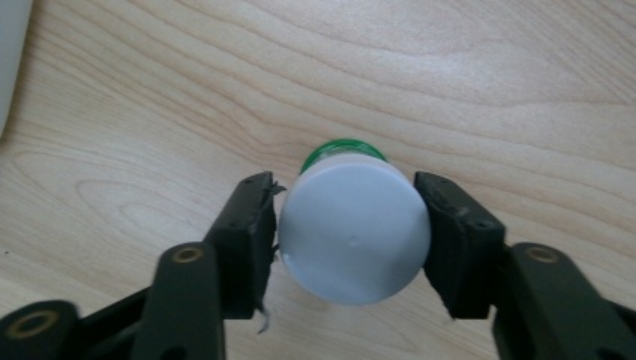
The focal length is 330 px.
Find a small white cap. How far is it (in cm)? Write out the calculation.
Position in the image: (354, 231)
Edges: (279, 228), (429, 228)
Size in pixels = 429 - 279 = 150 px
Real size ≈ 3.9 cm
Depth = focal length * real size / size in pixels = 330 * 3.9 / 150 = 8.6 cm
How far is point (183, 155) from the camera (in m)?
0.14
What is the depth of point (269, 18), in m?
0.12
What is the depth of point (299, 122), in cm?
13.2
